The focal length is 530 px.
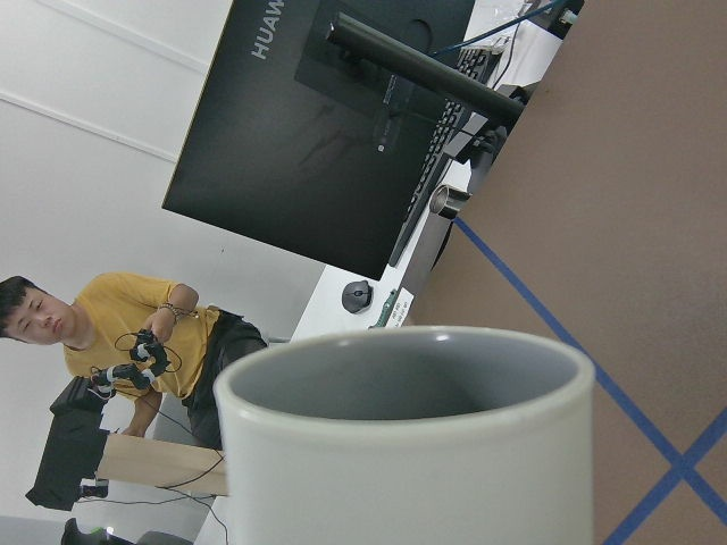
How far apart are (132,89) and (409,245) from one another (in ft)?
5.791

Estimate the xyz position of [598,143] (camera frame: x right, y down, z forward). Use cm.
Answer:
(22.1, -12.1, 49.8)

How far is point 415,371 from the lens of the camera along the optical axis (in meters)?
0.172

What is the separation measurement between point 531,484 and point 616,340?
0.348 metres

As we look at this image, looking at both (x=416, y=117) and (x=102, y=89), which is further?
(x=102, y=89)

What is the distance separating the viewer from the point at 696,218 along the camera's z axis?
0.384m

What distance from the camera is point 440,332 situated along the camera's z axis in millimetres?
169

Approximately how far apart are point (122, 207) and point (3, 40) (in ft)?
2.534

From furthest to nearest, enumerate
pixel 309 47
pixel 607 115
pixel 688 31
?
1. pixel 309 47
2. pixel 607 115
3. pixel 688 31

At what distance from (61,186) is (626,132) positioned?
2417 millimetres

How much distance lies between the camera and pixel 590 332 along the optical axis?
1.442 feet

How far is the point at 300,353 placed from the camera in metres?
0.161

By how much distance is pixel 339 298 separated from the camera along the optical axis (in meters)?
1.295

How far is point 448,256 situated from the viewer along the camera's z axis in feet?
2.230

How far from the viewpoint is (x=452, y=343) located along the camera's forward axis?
0.167 metres

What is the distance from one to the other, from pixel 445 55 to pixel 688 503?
0.636 m

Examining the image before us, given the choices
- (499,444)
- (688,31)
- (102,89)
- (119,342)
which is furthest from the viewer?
(102,89)

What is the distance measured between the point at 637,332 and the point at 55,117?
242.3 cm

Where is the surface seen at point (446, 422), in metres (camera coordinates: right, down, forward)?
(0.016, 0.030, 0.105)

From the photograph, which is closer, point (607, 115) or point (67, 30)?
point (607, 115)

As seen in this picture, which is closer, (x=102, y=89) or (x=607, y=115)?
(x=607, y=115)

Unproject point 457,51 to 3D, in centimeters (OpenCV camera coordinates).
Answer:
(13.6, -32.3, 77.3)

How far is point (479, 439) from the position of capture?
10.4cm
